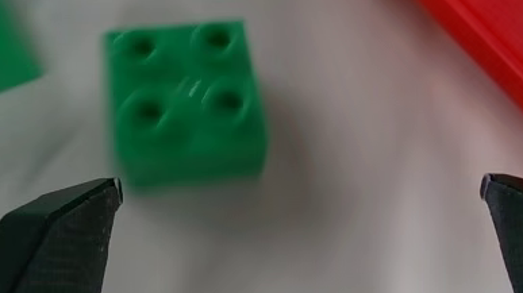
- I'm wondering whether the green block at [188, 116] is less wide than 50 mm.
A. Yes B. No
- A. Yes
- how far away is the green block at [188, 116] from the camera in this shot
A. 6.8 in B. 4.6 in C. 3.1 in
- B. 4.6 in
